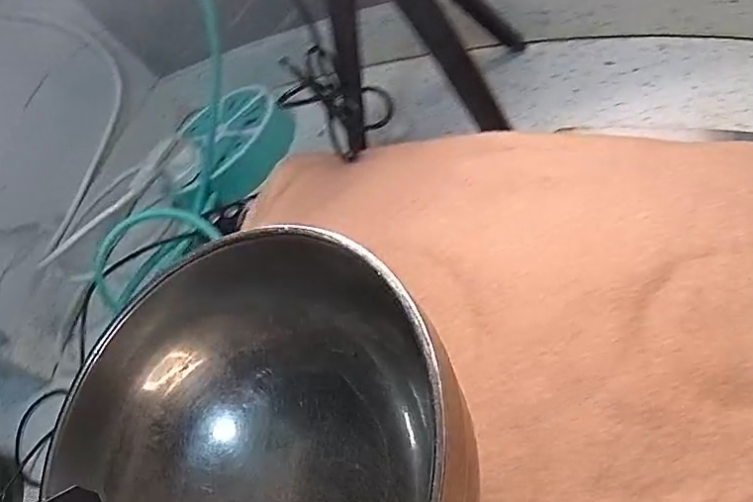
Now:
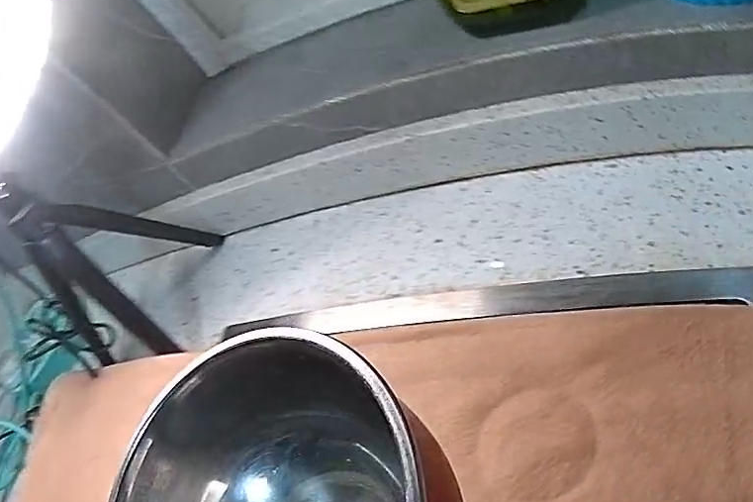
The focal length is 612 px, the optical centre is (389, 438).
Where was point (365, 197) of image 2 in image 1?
[725, 34]
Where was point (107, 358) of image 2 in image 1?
[363, 143]
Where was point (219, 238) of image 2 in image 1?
[521, 43]
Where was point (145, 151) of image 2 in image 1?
out of view
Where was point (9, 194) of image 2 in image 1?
out of view
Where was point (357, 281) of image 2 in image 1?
[744, 111]
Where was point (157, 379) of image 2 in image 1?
[491, 159]
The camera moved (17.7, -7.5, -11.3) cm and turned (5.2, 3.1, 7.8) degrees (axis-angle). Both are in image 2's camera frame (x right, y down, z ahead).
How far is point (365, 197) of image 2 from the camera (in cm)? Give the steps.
Same point in image 1: (725, 34)
Lens distortion: too large to triangulate
Depth by eye ≈ 41.9 cm
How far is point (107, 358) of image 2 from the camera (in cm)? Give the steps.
Same point in image 1: (363, 143)
Lens distortion: too large to triangulate
Depth by eye ≈ 47.1 cm
